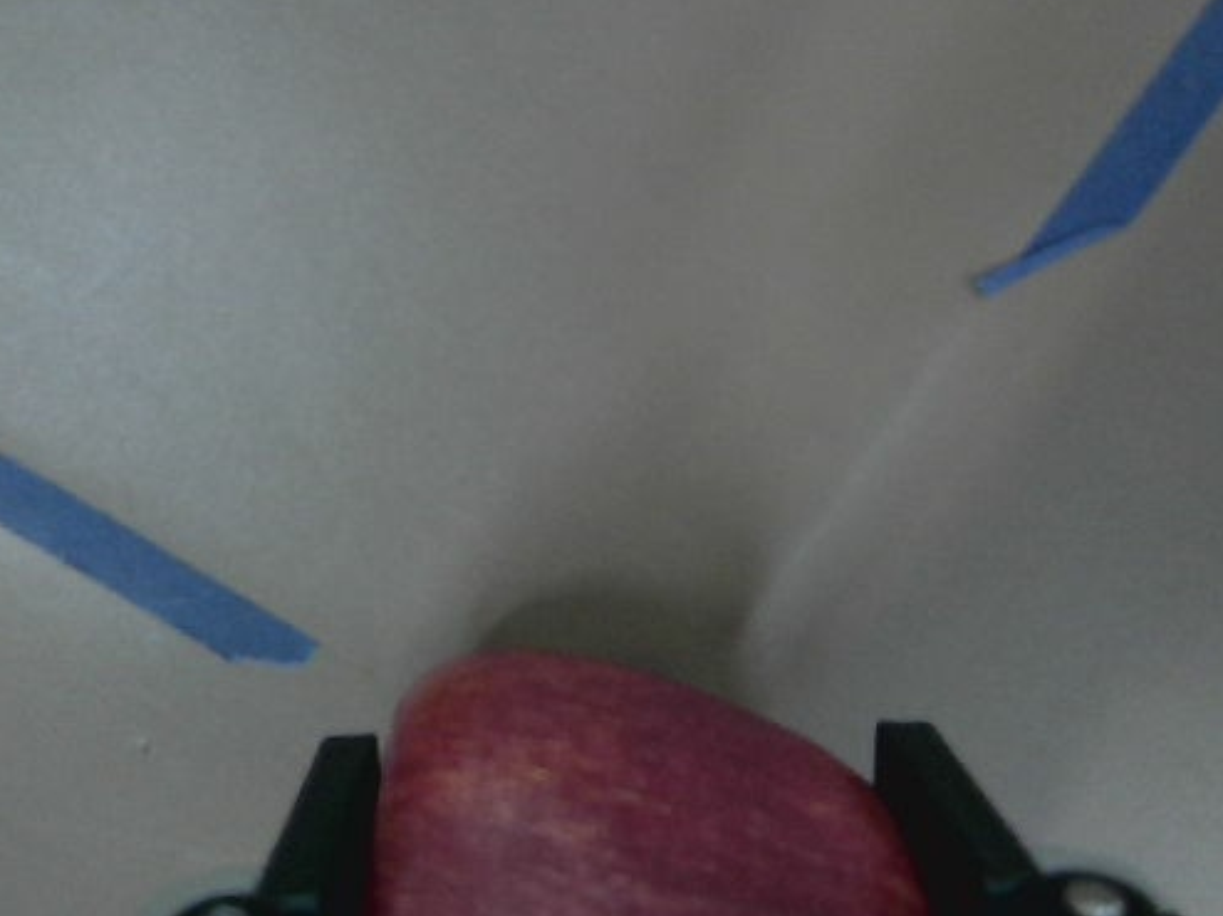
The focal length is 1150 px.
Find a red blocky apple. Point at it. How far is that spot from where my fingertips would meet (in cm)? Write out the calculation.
Where the fingertips would meet: pixel (622, 781), depth: about 16.0 cm
Red blocky apple: pixel (578, 810), depth: about 12.9 cm
Forward = object depth - fingertip depth = 12.9 - 16.0 = -3.1 cm
Right of the fingertips: about -0.7 cm
Down from the fingertips: about -0.8 cm
Total distance = sqrt(forward^2 + right^2 + down^2) = sqrt((-3.1)^2 + (-0.7)^2 + (-0.8)^2) = 3.3 cm
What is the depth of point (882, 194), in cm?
15.8
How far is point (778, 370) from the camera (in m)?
0.163
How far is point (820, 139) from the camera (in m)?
0.157
